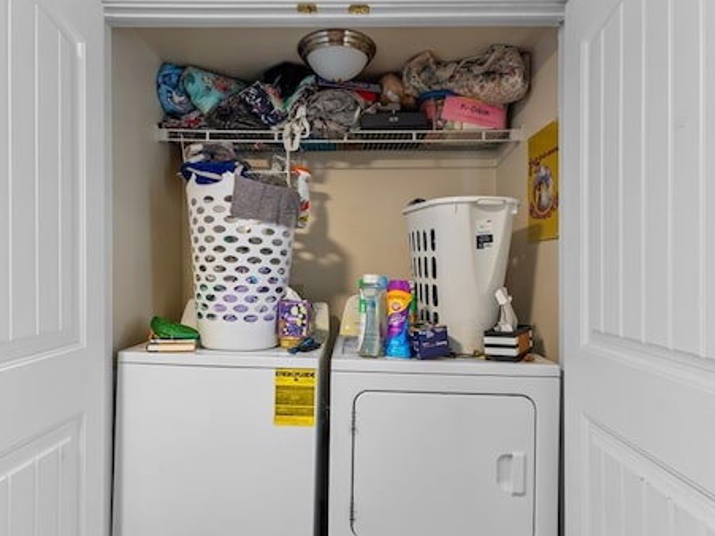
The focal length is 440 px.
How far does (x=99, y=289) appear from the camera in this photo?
1205 mm

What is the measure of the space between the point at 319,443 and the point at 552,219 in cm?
104

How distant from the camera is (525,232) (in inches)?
67.4

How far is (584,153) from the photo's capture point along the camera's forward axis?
3.78 feet

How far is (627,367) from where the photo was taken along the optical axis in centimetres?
95

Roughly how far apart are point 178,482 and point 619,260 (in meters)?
1.33

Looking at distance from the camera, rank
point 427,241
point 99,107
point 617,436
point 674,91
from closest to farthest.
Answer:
point 674,91 → point 617,436 → point 99,107 → point 427,241

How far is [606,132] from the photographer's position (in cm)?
105

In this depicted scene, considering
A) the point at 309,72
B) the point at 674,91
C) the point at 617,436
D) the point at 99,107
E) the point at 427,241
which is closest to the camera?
the point at 674,91

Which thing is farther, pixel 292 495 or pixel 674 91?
pixel 292 495

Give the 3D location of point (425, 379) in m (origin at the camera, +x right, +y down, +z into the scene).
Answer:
(0.20, 0.33, 1.30)

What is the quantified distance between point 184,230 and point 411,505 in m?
1.54

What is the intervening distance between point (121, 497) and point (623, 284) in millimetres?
1480

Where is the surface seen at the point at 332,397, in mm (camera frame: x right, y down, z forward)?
(-78, 383, 1301)

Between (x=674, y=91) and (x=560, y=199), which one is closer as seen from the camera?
(x=674, y=91)

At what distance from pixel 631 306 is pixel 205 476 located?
3.98 feet

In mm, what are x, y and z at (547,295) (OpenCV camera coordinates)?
(639, 96, 1534)

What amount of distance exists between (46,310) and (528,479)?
52.7 inches

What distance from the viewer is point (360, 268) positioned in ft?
6.85

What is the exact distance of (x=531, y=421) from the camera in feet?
4.22

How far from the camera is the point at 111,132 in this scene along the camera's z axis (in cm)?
138

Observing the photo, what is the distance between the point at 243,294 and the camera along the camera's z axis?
55.0 inches
